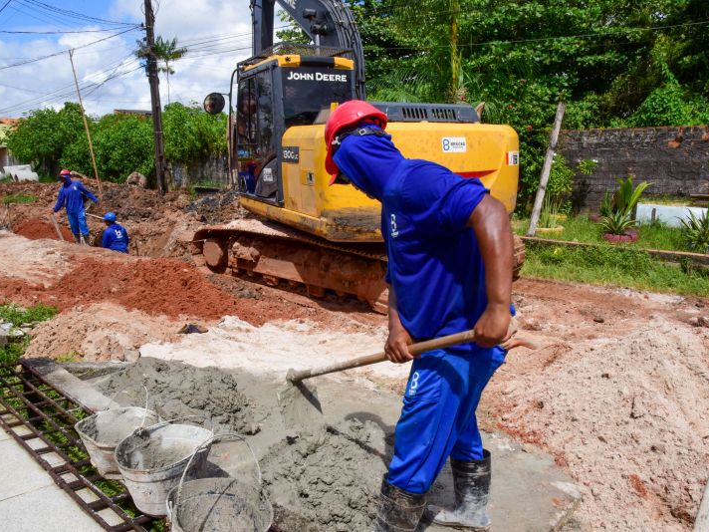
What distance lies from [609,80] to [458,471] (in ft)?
51.4

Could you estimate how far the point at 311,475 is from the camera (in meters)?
3.22

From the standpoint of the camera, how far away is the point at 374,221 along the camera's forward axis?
6.42 m

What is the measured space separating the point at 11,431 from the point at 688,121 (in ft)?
44.5

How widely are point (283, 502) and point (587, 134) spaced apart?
1057 centimetres

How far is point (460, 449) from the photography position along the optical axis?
9.50 ft

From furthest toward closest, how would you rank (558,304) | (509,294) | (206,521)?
(558,304) > (206,521) > (509,294)

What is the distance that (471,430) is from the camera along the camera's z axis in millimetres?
2882

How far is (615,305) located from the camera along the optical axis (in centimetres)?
734

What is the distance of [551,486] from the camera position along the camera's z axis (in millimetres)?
3391

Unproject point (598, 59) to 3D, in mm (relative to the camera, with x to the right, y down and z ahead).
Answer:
(6441, -5442, 15302)

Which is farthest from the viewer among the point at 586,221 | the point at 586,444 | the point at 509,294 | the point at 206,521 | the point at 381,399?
the point at 586,221

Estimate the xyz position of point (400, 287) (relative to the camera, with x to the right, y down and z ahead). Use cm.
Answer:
(21, 10, 267)

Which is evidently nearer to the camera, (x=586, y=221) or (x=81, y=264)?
(x=81, y=264)

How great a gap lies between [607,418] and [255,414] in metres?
2.42

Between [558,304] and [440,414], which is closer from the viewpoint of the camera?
[440,414]

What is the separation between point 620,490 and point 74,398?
11.7ft

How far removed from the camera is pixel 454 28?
11615 mm

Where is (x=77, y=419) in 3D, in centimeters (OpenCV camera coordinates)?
(-180, 100, 378)

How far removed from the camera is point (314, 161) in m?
6.55

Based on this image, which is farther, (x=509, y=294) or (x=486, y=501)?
(x=486, y=501)

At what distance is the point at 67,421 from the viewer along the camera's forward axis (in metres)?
4.02

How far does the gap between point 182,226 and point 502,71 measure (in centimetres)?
846
